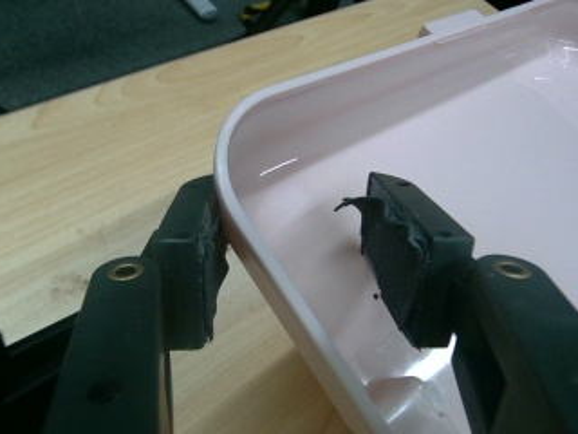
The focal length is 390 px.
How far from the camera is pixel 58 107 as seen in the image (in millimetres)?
247

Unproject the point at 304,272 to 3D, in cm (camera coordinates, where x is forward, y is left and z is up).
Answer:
(13.2, -0.5, -1.8)

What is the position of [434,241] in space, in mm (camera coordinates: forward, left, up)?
(81, -29, -5)

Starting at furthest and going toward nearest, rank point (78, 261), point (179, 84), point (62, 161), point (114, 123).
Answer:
point (179, 84)
point (114, 123)
point (62, 161)
point (78, 261)

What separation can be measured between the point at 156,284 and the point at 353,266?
8.4 cm

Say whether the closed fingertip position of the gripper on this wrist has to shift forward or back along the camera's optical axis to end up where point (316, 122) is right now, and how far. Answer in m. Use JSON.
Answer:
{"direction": "forward", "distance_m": 0.035}

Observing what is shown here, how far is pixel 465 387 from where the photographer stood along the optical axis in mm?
78

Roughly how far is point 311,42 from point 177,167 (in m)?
0.182

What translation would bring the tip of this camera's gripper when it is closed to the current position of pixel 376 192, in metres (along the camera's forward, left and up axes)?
(0.003, -0.025, 0.002)

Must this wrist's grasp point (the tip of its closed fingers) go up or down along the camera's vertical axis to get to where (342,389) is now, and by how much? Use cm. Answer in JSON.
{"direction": "down", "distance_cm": 4.0}

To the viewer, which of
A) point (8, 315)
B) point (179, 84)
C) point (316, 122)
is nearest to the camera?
point (316, 122)

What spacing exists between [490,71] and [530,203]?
70mm

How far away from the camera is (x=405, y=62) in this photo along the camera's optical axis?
0.152 m

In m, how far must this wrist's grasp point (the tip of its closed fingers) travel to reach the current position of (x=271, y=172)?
0.041

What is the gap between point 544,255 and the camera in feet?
0.541

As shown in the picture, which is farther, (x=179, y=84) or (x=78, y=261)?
(x=179, y=84)

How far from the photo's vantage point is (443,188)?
0.554ft

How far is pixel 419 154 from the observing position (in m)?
0.173

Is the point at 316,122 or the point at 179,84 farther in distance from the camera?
the point at 179,84

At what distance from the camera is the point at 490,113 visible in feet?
0.629

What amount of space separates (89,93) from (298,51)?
0.172 meters

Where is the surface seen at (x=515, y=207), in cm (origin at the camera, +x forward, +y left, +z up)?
(17.3, -9.7, 0.4)

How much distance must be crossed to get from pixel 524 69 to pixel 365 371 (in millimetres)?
182

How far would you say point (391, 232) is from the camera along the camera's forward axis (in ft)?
0.322

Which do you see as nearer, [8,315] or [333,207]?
[333,207]

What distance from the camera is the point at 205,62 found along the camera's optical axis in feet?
0.989

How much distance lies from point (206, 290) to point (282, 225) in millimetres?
60
